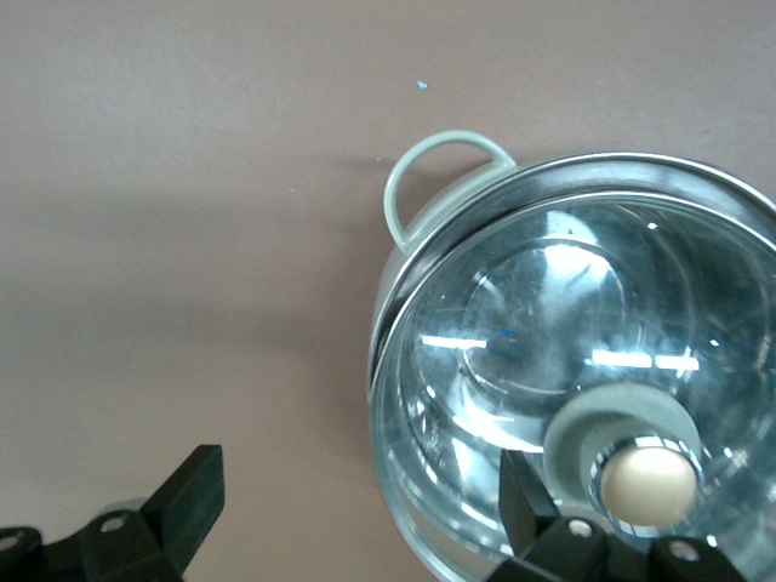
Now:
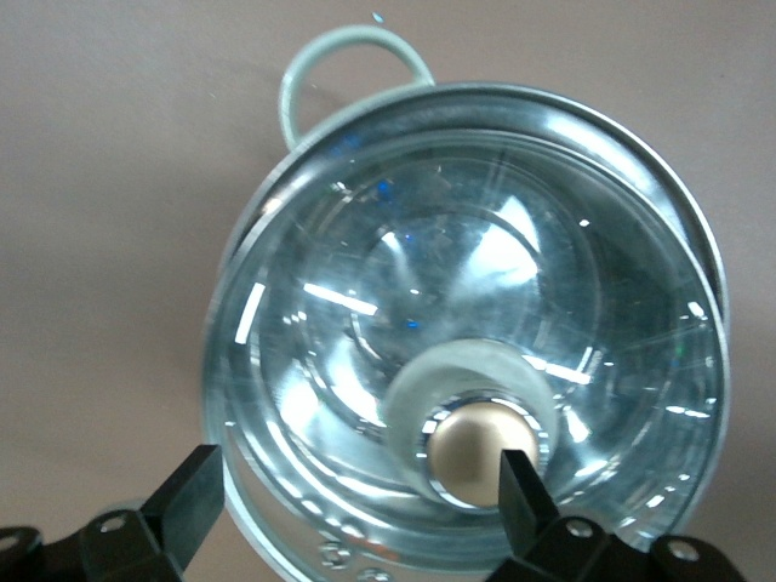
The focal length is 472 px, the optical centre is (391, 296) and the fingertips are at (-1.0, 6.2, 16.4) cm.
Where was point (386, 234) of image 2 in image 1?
[481, 280]
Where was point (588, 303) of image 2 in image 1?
[678, 297]
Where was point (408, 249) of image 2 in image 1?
[502, 288]
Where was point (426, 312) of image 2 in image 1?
[529, 339]
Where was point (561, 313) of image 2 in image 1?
[653, 309]
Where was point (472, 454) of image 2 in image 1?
[644, 493]
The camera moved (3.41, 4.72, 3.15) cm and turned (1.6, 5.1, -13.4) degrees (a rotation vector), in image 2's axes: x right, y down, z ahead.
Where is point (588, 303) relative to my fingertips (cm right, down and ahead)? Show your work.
Match in image 1: (678, 297)
Lens distortion: small
Without the rotation = (678, 297) rotated by (-1.6, -5.1, 13.4) degrees = (615, 368)
Disparity in y = 368 - 303 = 65 px
Pixels from centre = 368 - 296 = 72 px
Depth = (focal length × move down - pixels from centre × move ahead) / disparity = (472 × 4.72 - 72 × 3.15) / 65 = (2227.84 - 226.8) / 65 = 2001.04 / 65 = 30.8 cm
Right of the camera = (x - centre x) × depth / focal length = (588 - 391) × 30.8 / 472 = 12.9 cm
Down from the camera = (y - centre y) × depth / focal length = (303 - 296) × 30.8 / 472 = 0.5 cm
From the fingertips = (right, down, depth) - fingertips = (12.9, 0.5, 30.8) - (-1.0, 6.2, 16.4) = (13.9, -5.7, 14.4) cm
Would the fingertips close on that exact spot? no
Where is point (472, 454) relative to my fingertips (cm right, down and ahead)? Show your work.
Match in image 1: (644, 493)
Lens distortion: small
Without the rotation = (644, 493) rotated by (-1.6, -5.1, 13.4) degrees = (544, 548)
Disparity in y = 548 - 454 = 94 px
Pixels from centre = 548 - 296 = 252 px
Depth = (focal length × move down - pixels from centre × move ahead) / disparity = (472 × 4.72 - 252 × 3.15) / 94 = (2227.84 - 793.8) / 94 = 1434.04 / 94 = 15.3 cm
Right of the camera = (x - centre x) × depth / focal length = (472 - 391) × 15.3 / 472 = 2.6 cm
Down from the camera = (y - centre y) × depth / focal length = (454 - 296) × 15.3 / 472 = 5.1 cm
From the fingertips = (right, down, depth) - fingertips = (2.6, 5.1, 15.3) - (-1.0, 6.2, 16.4) = (3.6, -1.1, -1.1) cm
Would the fingertips close on that exact spot? maybe
